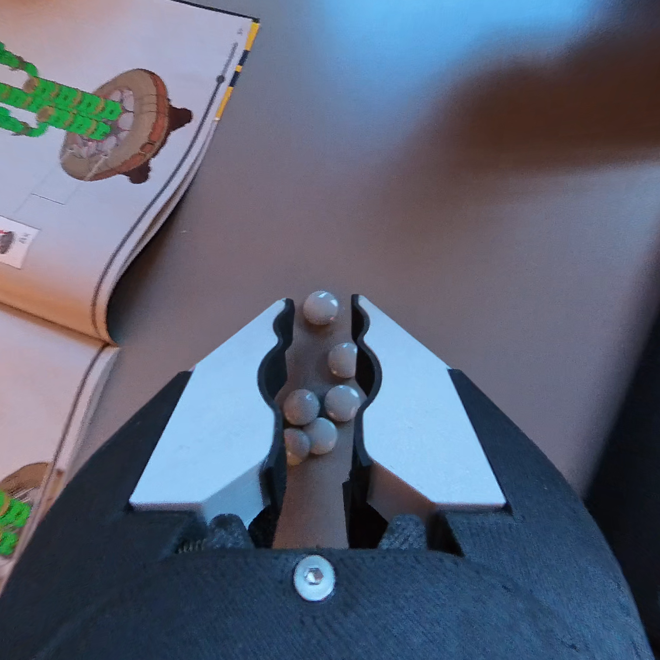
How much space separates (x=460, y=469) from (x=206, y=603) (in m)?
0.05

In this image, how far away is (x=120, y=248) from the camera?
16.0 centimetres

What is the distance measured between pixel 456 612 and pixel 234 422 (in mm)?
53

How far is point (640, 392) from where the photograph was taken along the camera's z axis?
14.4 cm

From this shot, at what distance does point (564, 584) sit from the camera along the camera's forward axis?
0.05 meters

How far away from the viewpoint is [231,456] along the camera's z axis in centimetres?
7.1

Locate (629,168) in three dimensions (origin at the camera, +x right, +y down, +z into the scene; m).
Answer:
(0.135, -0.073, 0.162)

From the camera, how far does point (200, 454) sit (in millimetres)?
72

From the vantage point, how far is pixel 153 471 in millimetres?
68

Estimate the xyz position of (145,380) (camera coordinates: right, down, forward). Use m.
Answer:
(-0.091, 0.025, 0.170)

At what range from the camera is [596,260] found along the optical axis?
0.16 meters

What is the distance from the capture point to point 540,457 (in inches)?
2.83

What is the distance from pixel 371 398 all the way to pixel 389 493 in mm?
29

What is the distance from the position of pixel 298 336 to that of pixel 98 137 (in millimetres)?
151

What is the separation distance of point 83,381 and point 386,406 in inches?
6.21

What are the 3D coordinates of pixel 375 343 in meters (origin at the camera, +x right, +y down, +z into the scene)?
(0.013, 0.004, 0.105)

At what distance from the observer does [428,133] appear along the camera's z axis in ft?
0.57

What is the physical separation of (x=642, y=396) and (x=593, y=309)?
1.55 inches
